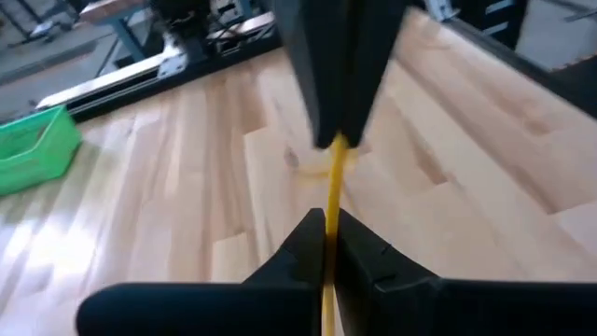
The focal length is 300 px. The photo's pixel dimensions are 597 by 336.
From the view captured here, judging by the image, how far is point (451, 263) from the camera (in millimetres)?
215

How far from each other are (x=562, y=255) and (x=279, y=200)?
22.0cm

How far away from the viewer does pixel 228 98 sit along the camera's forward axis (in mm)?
453

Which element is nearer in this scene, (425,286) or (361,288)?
(425,286)

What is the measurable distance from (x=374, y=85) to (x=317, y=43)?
0.061 feet

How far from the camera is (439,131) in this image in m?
0.300

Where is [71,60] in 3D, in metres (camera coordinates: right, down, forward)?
(-2.810, -1.354, 3.664)

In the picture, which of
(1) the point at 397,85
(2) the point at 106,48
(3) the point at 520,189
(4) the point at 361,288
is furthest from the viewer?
(2) the point at 106,48

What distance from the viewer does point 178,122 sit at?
0.445m

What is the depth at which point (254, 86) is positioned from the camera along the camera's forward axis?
17.93 inches

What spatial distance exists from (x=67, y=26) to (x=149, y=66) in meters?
5.613

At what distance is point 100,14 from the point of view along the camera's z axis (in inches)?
51.44

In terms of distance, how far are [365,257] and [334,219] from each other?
0.070 feet

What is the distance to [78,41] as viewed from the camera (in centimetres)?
414.3

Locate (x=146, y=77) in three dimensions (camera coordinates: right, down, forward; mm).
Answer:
(-284, -173, 555)

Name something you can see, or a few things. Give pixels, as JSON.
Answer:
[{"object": "thin yellow rubber band", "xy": [333, 187]}]

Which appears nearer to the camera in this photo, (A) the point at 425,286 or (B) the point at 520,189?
(A) the point at 425,286

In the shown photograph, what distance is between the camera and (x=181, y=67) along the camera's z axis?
52.2 centimetres
